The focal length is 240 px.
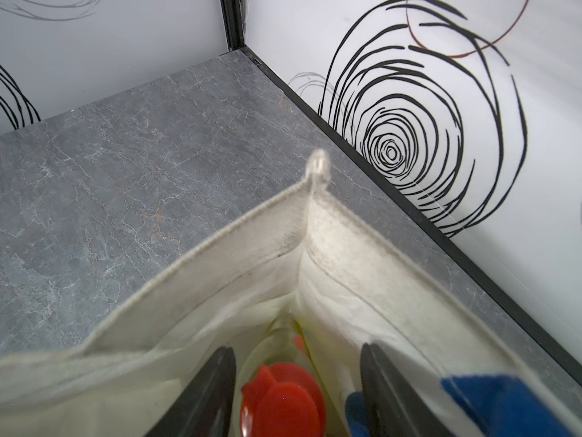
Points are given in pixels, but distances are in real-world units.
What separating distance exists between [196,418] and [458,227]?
38.4 cm

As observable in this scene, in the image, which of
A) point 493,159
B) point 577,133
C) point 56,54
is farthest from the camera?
point 56,54

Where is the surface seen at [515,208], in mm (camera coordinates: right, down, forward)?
(259, -11, 274)

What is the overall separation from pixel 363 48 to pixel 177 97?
12.74 inches

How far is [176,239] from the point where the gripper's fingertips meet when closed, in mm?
272

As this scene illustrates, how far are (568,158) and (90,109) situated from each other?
642mm

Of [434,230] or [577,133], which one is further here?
[434,230]

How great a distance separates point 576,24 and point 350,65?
0.242 metres

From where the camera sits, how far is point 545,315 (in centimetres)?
29.5

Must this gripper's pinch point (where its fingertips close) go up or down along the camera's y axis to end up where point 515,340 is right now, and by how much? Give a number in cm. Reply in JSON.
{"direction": "down", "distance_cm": 8.2}

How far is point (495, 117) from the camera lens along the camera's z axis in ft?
0.829

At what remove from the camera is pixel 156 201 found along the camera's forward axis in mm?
344

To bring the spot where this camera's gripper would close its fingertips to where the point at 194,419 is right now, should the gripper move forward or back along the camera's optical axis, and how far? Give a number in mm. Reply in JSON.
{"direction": "back", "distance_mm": 32}

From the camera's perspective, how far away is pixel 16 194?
0.340 metres

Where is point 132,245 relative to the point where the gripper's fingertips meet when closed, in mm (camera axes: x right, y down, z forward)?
(-204, -18, 218)

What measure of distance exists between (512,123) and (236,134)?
1.181 feet

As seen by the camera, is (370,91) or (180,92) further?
(180,92)

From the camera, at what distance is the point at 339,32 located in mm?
361

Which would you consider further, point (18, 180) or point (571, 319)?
point (18, 180)

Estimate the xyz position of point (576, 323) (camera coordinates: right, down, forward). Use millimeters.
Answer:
(330, 113, 273)

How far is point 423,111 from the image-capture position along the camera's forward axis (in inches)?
12.31

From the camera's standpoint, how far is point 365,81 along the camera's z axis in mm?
364

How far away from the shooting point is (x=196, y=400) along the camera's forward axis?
0.224 ft

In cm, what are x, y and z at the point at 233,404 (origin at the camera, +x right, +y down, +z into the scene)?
(-2.4, 7.3, 10.3)

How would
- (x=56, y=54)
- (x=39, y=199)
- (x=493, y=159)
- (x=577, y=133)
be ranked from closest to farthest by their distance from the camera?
(x=577, y=133), (x=493, y=159), (x=39, y=199), (x=56, y=54)

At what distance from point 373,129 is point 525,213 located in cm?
22.0

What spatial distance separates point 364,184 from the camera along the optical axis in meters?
0.370
